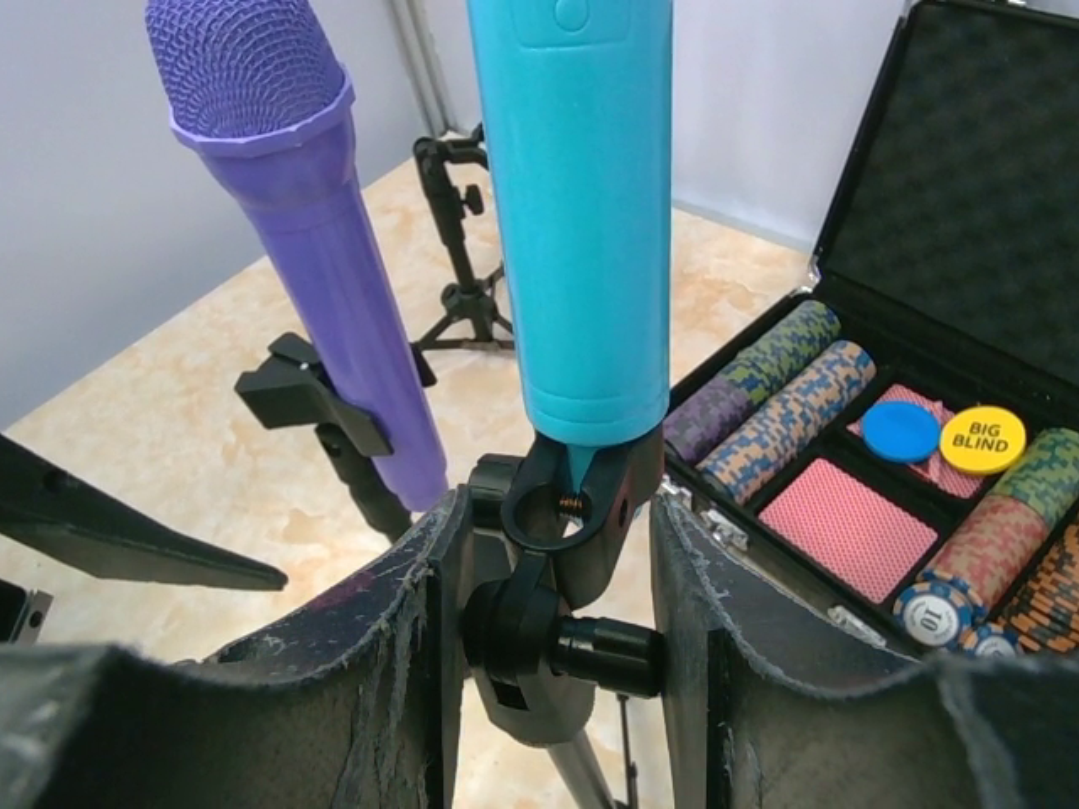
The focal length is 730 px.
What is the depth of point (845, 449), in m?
0.493
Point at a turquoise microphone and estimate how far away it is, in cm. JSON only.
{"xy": [574, 54], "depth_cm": 10.2}
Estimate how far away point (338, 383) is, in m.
0.279
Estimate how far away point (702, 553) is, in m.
0.109
